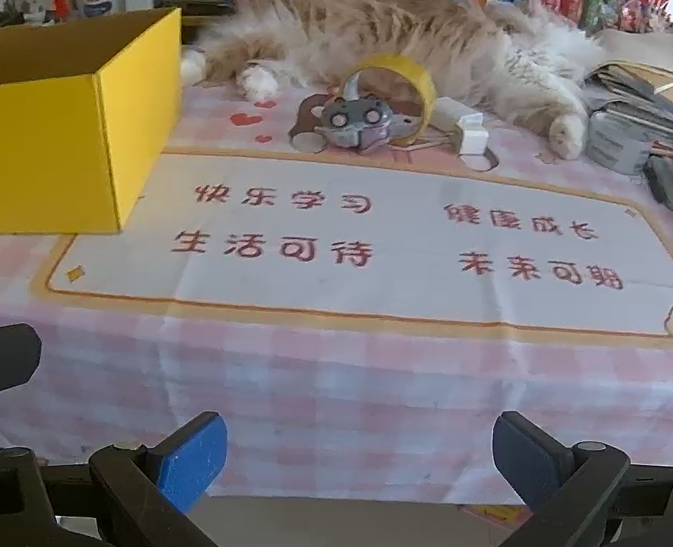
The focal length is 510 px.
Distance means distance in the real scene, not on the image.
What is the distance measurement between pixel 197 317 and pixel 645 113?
60.5 centimetres

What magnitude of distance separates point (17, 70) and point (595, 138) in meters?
0.645

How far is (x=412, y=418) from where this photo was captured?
29.8 cm

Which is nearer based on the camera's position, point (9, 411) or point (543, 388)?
point (543, 388)

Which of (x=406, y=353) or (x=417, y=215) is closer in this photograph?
(x=406, y=353)

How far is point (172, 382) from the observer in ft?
0.952

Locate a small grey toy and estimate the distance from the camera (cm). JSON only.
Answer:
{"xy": [359, 122], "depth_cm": 43.8}

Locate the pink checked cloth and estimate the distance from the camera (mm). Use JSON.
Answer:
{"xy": [377, 377], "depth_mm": 280}

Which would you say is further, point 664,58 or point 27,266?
point 664,58

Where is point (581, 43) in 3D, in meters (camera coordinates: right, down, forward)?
(0.322, -0.311, 0.584)

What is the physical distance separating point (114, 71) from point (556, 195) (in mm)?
390

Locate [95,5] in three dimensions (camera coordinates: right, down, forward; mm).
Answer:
(-427, -476, 748)

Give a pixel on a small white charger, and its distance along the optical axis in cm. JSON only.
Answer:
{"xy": [473, 136], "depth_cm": 48.0}

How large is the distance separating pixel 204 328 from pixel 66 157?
0.149 metres

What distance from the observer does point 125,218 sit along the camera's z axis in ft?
1.142

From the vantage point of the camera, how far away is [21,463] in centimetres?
7.3

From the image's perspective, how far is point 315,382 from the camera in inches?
11.16

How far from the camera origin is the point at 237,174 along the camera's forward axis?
41.7cm

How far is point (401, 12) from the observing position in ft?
1.823

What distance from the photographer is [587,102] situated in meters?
0.573
